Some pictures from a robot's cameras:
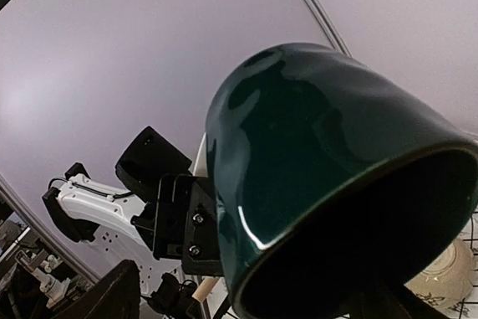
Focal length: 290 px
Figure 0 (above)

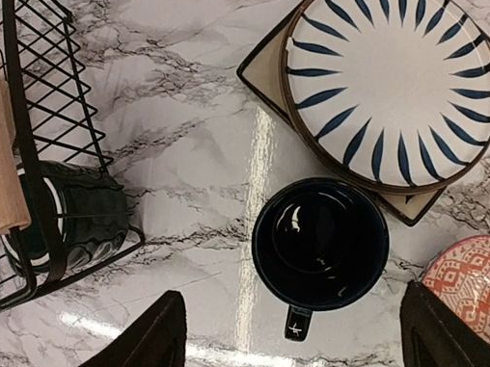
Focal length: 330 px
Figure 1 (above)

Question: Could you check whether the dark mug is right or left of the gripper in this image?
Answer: right

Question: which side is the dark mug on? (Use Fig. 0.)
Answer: right

